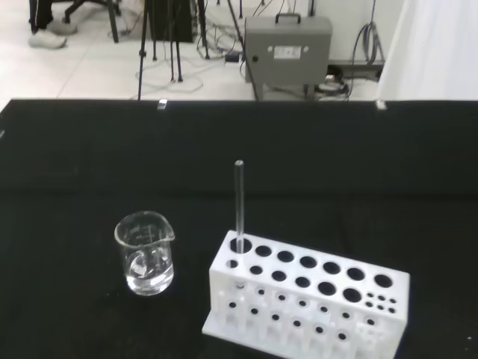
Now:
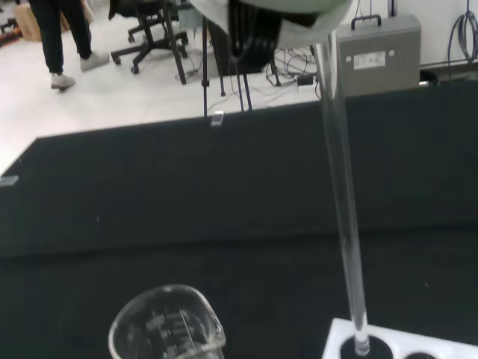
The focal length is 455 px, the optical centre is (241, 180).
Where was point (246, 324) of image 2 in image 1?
[180, 239]
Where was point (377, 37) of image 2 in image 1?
[295, 34]
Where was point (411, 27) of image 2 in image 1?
[324, 29]
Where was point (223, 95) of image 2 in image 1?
[155, 60]
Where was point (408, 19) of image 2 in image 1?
[323, 21]
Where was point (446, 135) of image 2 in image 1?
[313, 138]
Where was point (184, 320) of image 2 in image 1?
[150, 230]
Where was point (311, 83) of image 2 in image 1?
[237, 61]
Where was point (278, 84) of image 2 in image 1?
[207, 58]
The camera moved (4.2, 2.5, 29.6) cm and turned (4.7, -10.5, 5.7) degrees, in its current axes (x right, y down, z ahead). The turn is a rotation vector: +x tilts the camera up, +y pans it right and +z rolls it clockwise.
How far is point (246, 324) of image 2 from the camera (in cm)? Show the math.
Same point in image 1: (180, 239)
Lens distortion: small
With the camera's turn undone = (180, 239) rotated by (-4.7, 10.5, -5.7) degrees = (271, 279)
Parallax in y = 279 − 324 = -45 px
Pixels from centre = 279 − 180 = 99 px
Depth = (focal length × move down − pixels from centre × move ahead) ÷ parallax = (455 × 2.5 − 99 × 29.6) ÷ (-45) = (1137.5 − 2930.4) ÷ (-45) = -1792.9 ÷ (-45) = 39.8 cm
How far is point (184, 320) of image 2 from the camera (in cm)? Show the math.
Same point in image 1: (150, 230)
Lens distortion: small
With the camera's turn undone = (150, 230) rotated by (-4.7, 10.5, -5.7) degrees = (241, 272)
Parallax in x = 241 − 184 = 57 px
Pixels from centre = 241 − 241 = 0 px
Depth = (focal length × move right − pixels from centre × move ahead) ÷ parallax = (455 × 4.2 − 0 × 29.6) ÷ 57 = (1911 − 0) ÷ 57 = 1911 ÷ 57 = 33.5 cm
